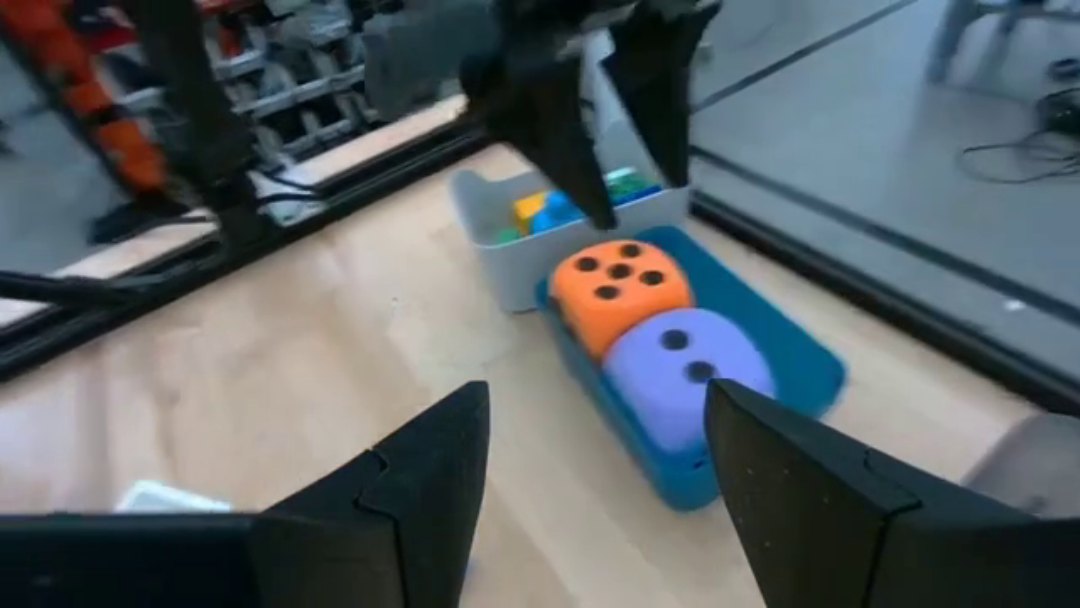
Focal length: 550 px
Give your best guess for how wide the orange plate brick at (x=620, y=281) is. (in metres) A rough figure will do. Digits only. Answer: 0.08
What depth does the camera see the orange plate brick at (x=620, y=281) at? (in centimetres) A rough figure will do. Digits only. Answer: 36
